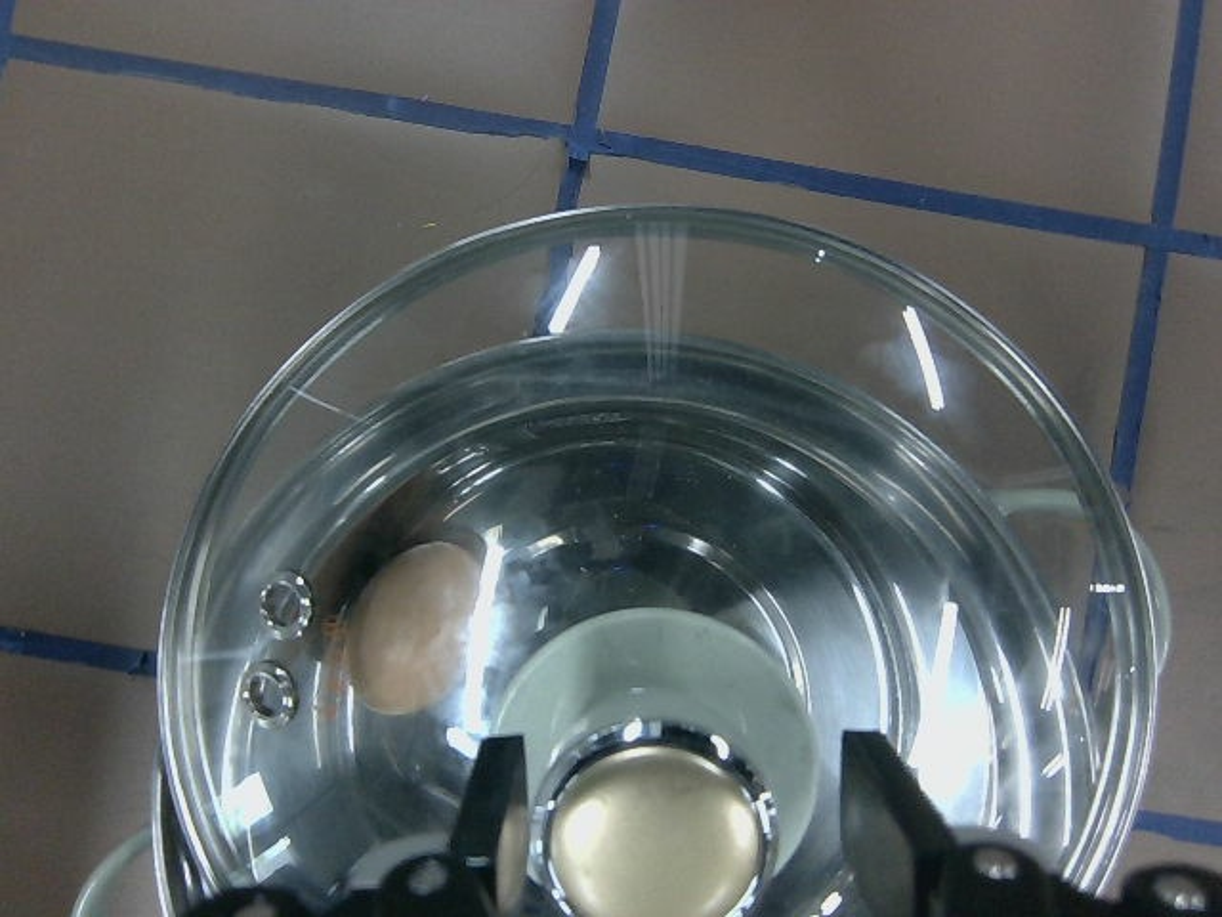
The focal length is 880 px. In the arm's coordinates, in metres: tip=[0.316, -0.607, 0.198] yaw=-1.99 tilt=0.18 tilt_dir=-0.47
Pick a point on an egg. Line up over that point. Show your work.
Egg: at (409, 621)
Going straight down, the gripper lands at: (682, 784)
Gap right in the picture: about -0.065 m
Gap up in the picture: about 0.023 m
Picture right, in the arm's axes = (cos(yaw), sin(yaw)) = (cos(-1.99), sin(-1.99)) = (-0.407, -0.913)
Picture up, in the arm's axes = (-sin(yaw), cos(yaw)) = (0.913, -0.407)
Move = gap right * picture right + gap up * picture up = -0.065 * (-0.407, -0.913) + 0.023 * (0.913, -0.407) = (0.047, 0.050) m
New position = tip + move = (0.316, -0.607) + (0.047, 0.050) = (0.363, -0.557) m
Distance to move = sqrt(0.047^2 + 0.050^2) = 0.069 m
Lined up before the move (within 0.02 m)? 0.069 >= 0.02, so no
